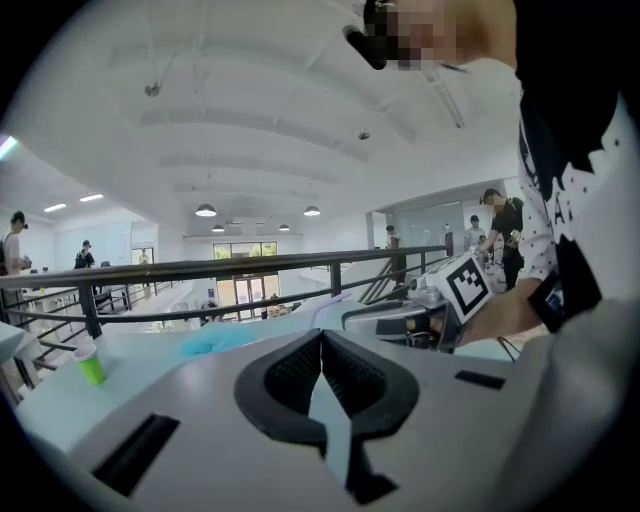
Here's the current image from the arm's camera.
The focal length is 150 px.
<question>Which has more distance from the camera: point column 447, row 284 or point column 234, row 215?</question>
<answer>point column 234, row 215</answer>
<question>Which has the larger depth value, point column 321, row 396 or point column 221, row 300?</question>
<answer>point column 221, row 300</answer>
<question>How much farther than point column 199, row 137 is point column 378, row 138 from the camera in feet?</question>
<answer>2.6 ft</answer>
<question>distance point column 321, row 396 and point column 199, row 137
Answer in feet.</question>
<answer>14.9 ft</answer>
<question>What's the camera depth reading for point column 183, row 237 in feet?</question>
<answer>16.5 ft</answer>
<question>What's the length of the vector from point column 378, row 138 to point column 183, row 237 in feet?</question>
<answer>25.4 ft</answer>
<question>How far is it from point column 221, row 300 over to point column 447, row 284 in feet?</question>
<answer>29.5 ft</answer>
